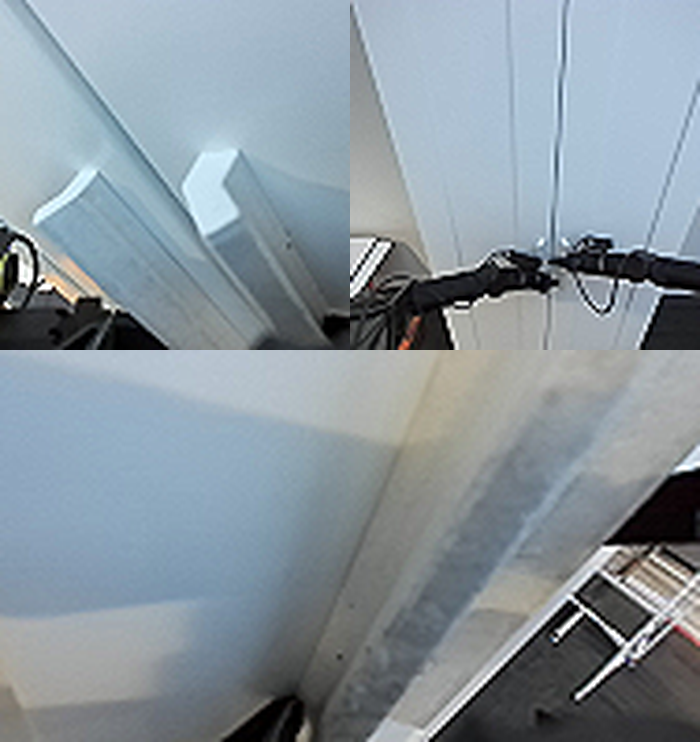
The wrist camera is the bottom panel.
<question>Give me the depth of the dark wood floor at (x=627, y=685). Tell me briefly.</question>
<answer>Measured from the camera, the dark wood floor at (x=627, y=685) is 1.67m away.</answer>
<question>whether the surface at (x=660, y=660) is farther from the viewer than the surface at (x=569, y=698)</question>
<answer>Yes</answer>
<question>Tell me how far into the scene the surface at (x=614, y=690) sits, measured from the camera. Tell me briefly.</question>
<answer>The depth of the surface at (x=614, y=690) is 1.63m.</answer>
